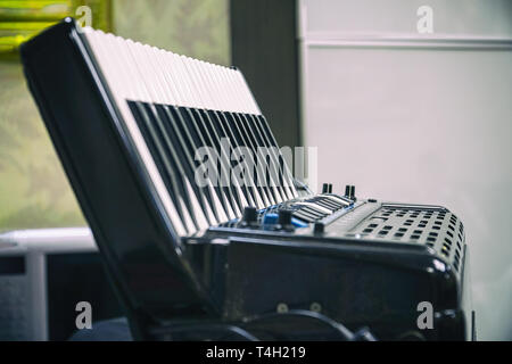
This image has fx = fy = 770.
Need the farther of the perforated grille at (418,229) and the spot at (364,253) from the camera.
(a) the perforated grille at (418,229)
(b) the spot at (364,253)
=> a
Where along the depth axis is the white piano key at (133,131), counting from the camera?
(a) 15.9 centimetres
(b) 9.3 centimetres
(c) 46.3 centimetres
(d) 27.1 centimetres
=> c
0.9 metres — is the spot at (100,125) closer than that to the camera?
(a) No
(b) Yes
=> b
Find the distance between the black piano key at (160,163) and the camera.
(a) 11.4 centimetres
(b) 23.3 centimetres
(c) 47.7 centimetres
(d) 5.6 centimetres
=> c
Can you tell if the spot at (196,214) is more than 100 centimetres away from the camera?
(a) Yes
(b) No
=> b
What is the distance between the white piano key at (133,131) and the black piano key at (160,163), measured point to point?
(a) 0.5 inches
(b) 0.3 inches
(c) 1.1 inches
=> c
